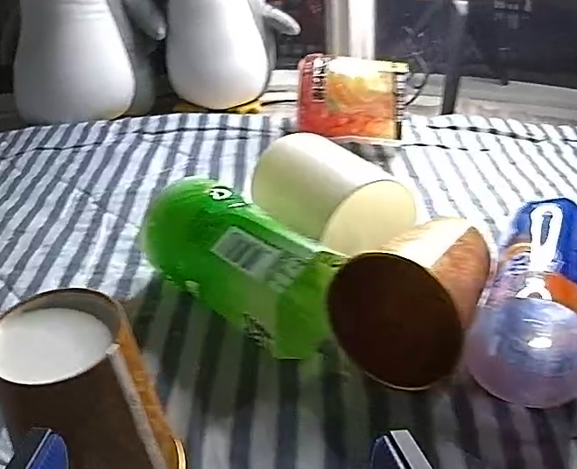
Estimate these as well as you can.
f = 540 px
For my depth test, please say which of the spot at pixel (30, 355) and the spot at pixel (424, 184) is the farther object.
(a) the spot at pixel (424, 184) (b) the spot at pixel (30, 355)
(a)
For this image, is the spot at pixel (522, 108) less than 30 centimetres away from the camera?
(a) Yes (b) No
(b)
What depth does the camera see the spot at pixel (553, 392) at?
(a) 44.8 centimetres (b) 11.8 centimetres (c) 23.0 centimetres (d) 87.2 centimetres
(c)
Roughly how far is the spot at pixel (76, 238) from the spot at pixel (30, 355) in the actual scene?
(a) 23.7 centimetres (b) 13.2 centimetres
(a)
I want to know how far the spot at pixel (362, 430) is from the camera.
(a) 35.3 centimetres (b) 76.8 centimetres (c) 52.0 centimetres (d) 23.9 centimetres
(d)
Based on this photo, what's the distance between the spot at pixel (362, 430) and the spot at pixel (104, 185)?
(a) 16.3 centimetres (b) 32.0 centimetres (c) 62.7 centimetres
(b)
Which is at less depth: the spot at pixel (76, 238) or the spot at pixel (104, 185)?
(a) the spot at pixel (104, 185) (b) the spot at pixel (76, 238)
(b)
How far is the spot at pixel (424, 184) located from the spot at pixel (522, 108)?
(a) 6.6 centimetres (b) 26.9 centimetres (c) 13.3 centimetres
(b)
